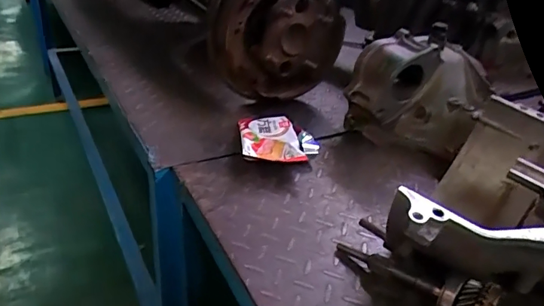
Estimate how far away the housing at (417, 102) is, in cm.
75.8
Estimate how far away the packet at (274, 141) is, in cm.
71.9
